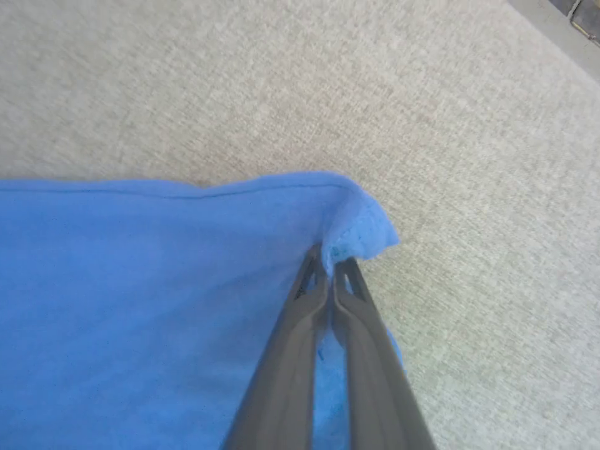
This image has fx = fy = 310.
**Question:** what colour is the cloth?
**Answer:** blue

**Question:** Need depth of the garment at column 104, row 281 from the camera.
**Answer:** Estimated at 10 centimetres.

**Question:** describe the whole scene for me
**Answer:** A wrist camera looks down at a blue cloth lying on a beige, speckled surface. The gripper's dark jaws come in from the bottom and pinch the cloth near its corner, bunching it up. A grey area with a small dark-edged item shows at the top right.

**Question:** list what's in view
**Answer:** A piece of fabric held by dark gripper jaws, a speckled surface under it, and part of some unclear item in the top right corner.

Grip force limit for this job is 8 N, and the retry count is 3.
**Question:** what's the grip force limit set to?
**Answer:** 8 N

